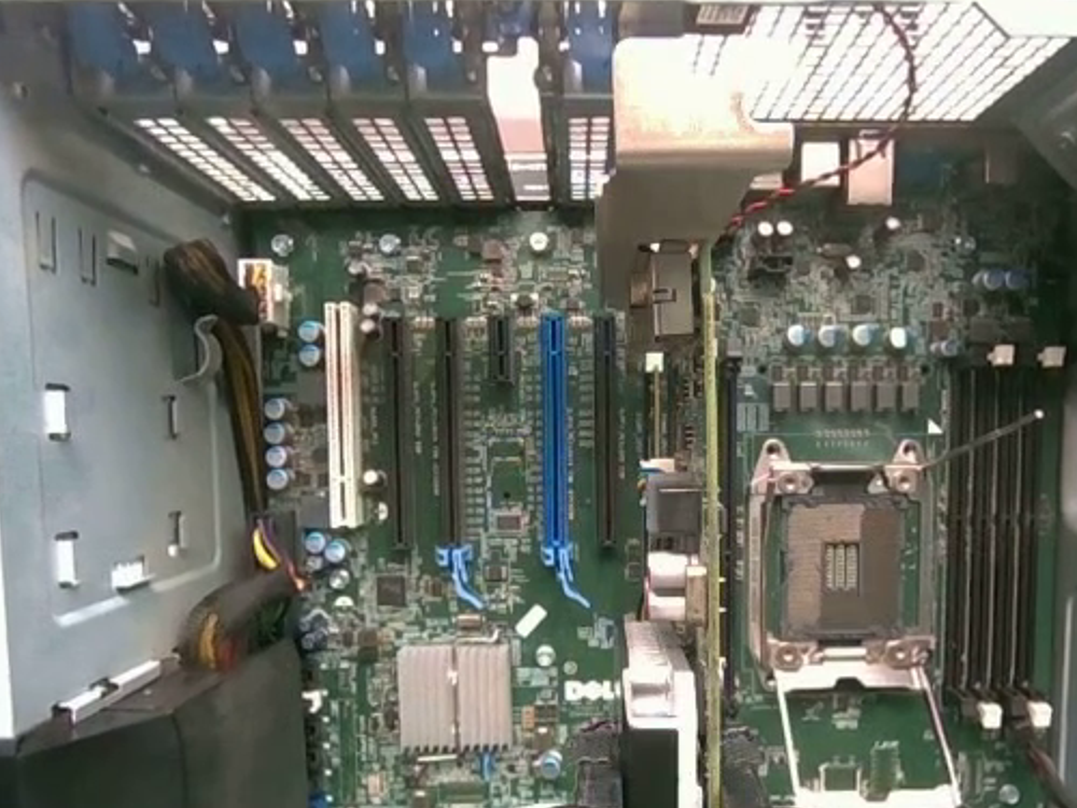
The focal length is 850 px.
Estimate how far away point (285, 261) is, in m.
0.332
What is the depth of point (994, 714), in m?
0.335
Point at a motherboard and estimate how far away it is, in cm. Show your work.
Position in the image: (483, 438)
Edge pixels: (295, 513), (1051, 502)
Size in the image = sqrt((1051 - 295)**2 + (513 - 502)**2) = 756 px
Actual size ~ 30.7 cm
Depth = focal length * actual size / size in the image = 850 * 30.7 / 756 = 34.5 cm
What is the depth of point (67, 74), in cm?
21.8
